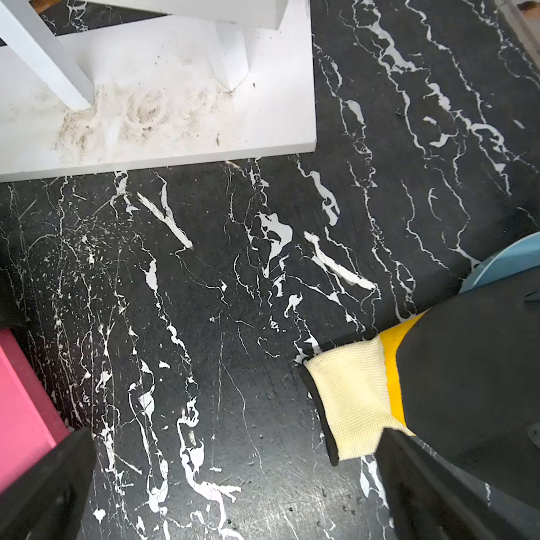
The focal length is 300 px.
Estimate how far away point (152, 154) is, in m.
0.30
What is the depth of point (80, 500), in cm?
8.5
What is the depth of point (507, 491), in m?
0.20
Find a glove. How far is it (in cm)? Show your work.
Position in the image: (500, 362)
Opposite edges: (469, 471), (520, 272)
Span in the image = √((520 − 469)² + (471 − 272)²) = 205 px
Actual span ≈ 13.5 cm
Depth = focal length × actual span ÷ span in the image = 300 × 13.5 ÷ 205 = 19.8 cm
